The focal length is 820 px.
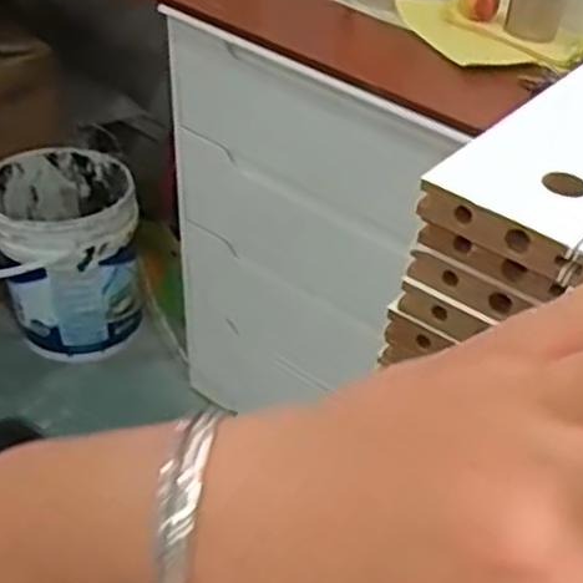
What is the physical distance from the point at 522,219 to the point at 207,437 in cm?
10.7

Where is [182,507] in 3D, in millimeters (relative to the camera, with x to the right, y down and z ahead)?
(-24, 48, 180)

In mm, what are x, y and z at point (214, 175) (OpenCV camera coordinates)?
(-124, -192, 1445)

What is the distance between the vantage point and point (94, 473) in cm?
21.8

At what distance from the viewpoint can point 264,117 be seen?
4.500ft

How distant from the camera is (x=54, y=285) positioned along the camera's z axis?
5.842ft

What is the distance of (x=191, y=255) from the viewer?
153.5 centimetres

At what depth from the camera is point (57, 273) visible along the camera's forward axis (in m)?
1.748

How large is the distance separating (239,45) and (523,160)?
1.085 meters

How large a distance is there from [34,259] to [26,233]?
58 millimetres

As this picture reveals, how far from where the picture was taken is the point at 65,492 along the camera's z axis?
218 millimetres

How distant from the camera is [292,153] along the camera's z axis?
1.411 meters

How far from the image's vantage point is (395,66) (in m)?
1.360

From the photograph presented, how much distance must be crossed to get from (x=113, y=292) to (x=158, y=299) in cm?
13.6

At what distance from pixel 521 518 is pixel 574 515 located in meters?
0.012

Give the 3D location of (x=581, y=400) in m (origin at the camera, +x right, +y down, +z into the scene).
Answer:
(0.061, 0.023, 0.166)

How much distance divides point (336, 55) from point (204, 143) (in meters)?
0.263

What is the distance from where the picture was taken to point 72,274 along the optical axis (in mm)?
1768
